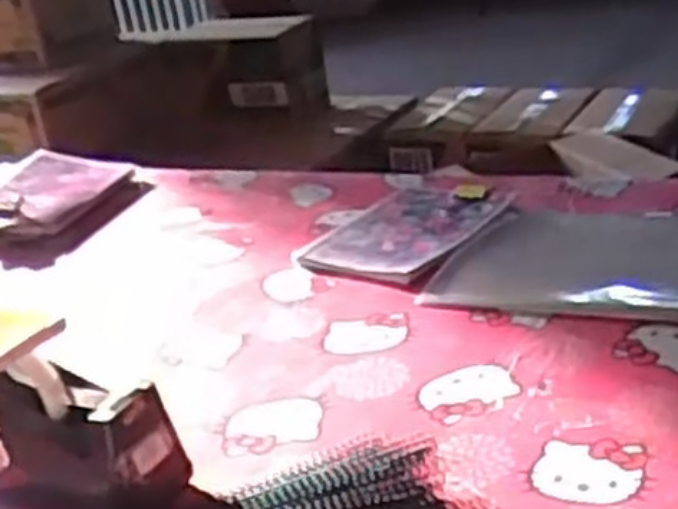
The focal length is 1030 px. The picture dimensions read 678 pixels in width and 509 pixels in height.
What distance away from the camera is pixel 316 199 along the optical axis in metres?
1.325

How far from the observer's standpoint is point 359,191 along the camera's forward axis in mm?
1323

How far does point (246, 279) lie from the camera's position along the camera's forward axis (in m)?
1.128

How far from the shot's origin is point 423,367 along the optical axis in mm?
883

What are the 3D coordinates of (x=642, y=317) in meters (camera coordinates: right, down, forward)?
(0.271, 0.056, 0.906)

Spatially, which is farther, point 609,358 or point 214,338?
point 214,338

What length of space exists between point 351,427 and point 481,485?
0.132m

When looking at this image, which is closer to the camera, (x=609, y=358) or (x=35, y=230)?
(x=609, y=358)

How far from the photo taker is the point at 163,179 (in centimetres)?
148.4

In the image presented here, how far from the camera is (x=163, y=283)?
1.137m

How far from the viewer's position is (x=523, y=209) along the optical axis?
1.182 m

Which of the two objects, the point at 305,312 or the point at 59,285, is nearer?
the point at 305,312

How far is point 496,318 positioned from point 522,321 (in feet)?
0.086

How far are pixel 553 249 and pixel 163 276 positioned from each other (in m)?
0.430

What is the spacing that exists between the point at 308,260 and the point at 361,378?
258 millimetres

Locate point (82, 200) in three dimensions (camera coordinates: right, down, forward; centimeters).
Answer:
(-33.7, -7.1, 138.5)

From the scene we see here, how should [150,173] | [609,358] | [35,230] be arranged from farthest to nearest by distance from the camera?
[150,173], [35,230], [609,358]

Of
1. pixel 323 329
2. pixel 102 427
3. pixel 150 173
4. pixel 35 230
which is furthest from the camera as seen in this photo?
pixel 150 173

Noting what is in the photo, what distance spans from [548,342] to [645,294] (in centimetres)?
12.0

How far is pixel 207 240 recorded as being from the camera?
1257 mm

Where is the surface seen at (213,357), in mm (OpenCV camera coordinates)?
(-116, 95, 966)

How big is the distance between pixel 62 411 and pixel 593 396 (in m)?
0.404

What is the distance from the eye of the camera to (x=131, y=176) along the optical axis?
1.489 metres
